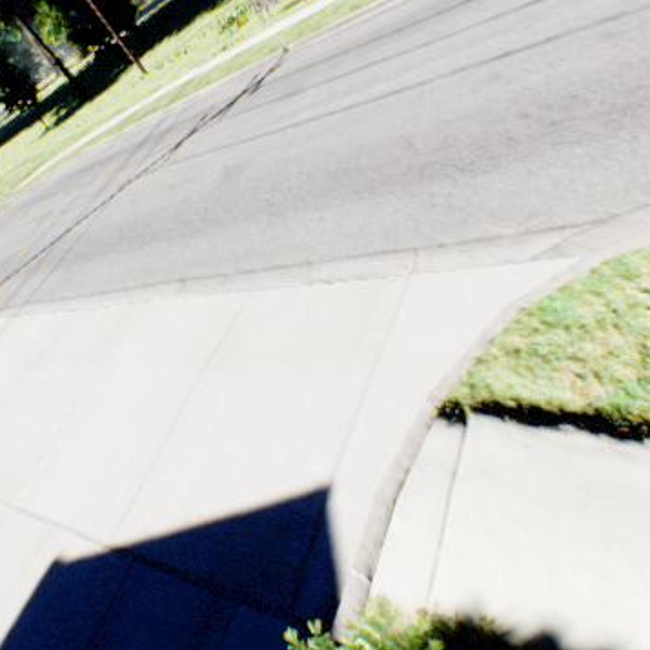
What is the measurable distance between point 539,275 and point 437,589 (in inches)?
101

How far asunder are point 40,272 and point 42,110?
4646cm

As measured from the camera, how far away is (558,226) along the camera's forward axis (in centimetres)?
532

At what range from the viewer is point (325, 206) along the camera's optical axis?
7670mm

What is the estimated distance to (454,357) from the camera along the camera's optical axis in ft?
16.0

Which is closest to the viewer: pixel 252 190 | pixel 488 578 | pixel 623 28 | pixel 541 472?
pixel 488 578

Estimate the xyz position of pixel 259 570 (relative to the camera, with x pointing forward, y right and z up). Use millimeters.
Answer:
(4463, -518, -1741)

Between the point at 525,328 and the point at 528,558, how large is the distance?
1.66 meters

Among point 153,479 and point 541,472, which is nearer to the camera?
point 541,472

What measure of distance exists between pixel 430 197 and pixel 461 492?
3.54 m

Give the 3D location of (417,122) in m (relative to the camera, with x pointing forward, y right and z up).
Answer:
(7.94, 1.22, 2.77)

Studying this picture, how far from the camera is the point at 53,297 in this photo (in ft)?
35.4

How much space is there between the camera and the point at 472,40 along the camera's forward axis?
889 centimetres

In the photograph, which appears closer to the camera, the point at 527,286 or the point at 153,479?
the point at 527,286

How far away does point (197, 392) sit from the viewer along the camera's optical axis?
20.3 ft

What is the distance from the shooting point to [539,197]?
569 centimetres

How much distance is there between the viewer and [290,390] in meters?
5.51

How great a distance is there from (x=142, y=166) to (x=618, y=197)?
11.9 meters

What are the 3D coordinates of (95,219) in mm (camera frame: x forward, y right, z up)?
(13173, -5563, 2557)

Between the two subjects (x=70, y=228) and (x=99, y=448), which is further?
(x=70, y=228)

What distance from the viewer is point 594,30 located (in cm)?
725

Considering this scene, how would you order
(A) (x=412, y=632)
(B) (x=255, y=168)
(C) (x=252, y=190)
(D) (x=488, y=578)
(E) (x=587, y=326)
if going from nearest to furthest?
(A) (x=412, y=632), (D) (x=488, y=578), (E) (x=587, y=326), (C) (x=252, y=190), (B) (x=255, y=168)

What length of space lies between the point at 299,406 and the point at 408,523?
1544mm
